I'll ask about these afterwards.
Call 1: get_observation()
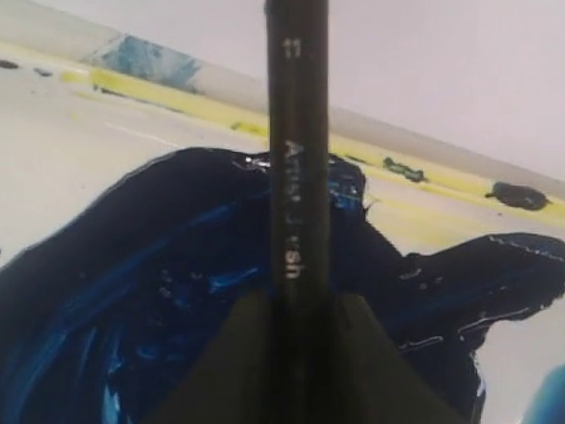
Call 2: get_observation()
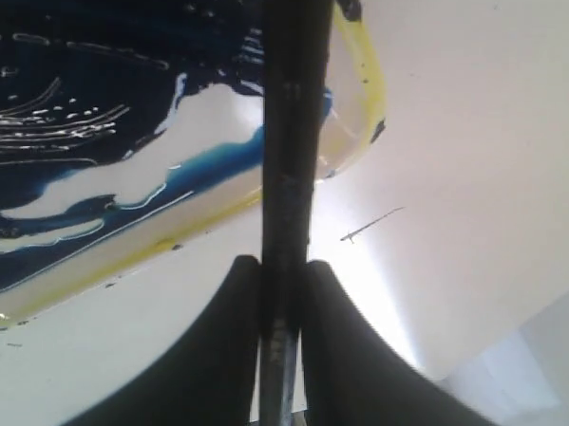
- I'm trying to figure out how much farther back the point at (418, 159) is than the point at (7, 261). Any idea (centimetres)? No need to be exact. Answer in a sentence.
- The point at (418, 159) is farther from the camera than the point at (7, 261) by 3 centimetres.
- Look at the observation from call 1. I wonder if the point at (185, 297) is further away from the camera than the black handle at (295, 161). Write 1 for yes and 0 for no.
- 1
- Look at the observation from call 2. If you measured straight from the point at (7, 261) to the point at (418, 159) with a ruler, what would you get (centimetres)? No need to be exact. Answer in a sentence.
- The estimated distance from the point at (418, 159) to the point at (7, 261) is 18 centimetres.
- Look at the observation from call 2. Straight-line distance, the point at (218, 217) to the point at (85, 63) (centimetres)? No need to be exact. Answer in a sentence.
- Measured point to point, the point at (218, 217) and the point at (85, 63) are 9 centimetres apart.
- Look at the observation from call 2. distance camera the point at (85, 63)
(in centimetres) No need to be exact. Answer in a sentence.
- Measured from the camera, the point at (85, 63) is 13 centimetres away.
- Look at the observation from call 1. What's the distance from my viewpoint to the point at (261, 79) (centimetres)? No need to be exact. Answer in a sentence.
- The distance between the lens and the point at (261, 79) is 18 centimetres.
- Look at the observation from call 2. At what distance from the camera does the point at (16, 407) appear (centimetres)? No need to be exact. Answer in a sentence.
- The camera is separated from the point at (16, 407) by 28 centimetres.
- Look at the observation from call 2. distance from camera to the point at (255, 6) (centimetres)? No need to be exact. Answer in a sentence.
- Measured from the camera, the point at (255, 6) is 13 centimetres away.
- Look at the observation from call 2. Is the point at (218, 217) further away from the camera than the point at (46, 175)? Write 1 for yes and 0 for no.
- 1
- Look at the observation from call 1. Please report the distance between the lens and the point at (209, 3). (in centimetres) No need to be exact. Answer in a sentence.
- The camera is separated from the point at (209, 3) by 18 centimetres.
